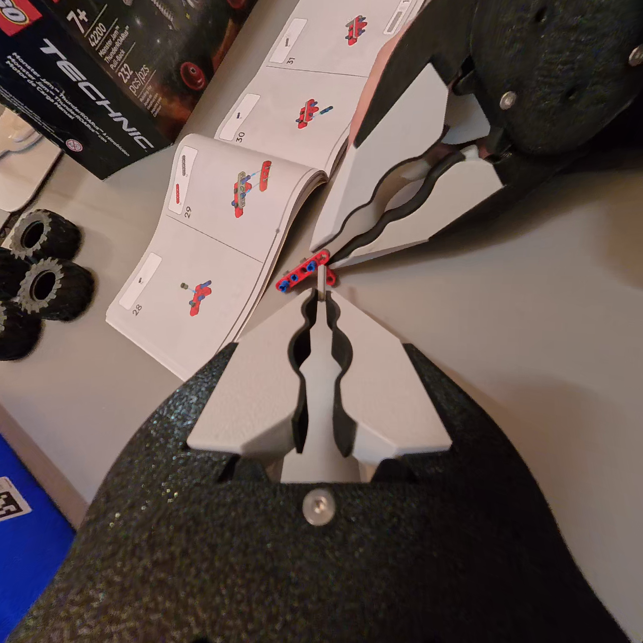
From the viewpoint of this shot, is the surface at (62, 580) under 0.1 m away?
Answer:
yes
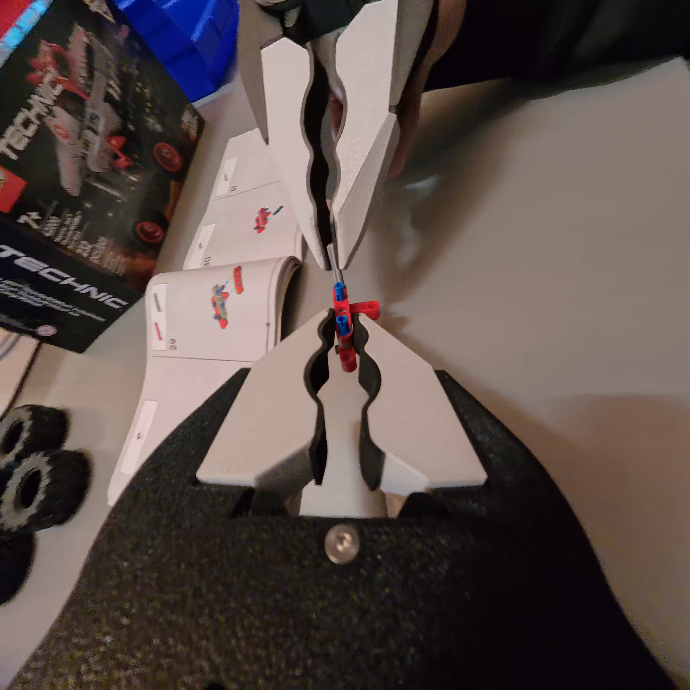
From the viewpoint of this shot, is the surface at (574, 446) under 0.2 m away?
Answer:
yes
